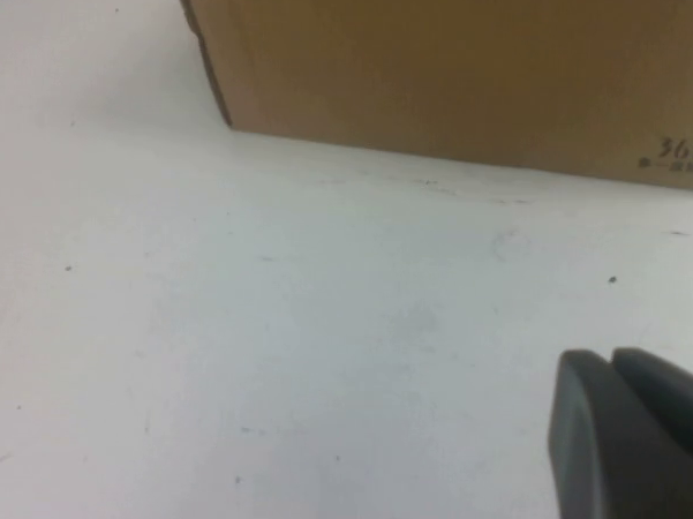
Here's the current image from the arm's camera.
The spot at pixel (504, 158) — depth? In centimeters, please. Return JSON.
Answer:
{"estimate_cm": 40.8}
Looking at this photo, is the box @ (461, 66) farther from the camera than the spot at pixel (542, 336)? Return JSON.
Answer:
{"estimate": true}
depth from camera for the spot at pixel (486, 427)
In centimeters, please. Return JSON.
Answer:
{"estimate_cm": 29.4}
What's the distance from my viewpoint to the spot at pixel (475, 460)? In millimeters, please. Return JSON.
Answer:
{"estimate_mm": 284}
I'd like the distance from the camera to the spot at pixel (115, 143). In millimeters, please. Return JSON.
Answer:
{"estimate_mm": 515}
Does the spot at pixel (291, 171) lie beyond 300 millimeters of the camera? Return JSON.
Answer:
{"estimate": true}
